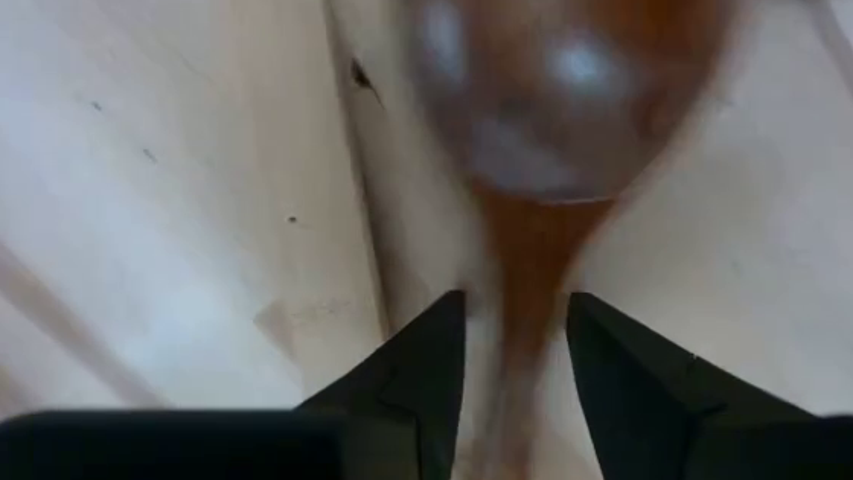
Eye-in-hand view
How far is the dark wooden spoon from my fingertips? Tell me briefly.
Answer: About 0.057 meters.
